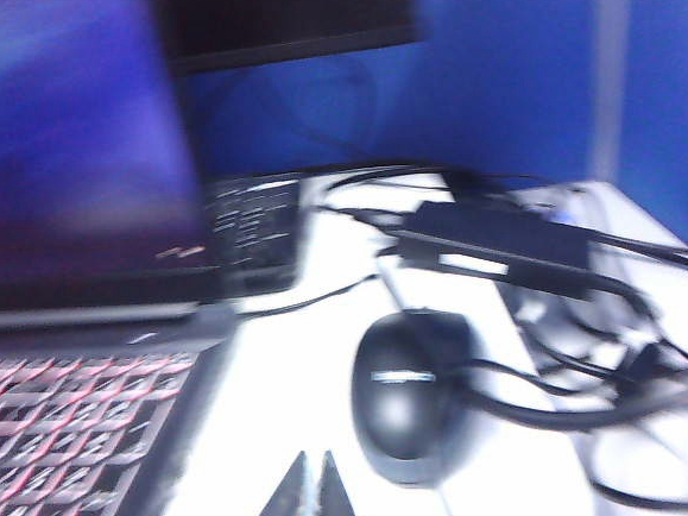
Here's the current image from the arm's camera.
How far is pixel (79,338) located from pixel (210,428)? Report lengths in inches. about 4.4 inches
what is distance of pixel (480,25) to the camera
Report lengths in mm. about 530 millimeters
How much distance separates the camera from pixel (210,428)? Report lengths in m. about 0.258 meters
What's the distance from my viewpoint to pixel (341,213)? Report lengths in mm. about 424 millimeters
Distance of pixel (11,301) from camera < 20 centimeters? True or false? false
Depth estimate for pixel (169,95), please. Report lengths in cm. about 26.5 centimeters
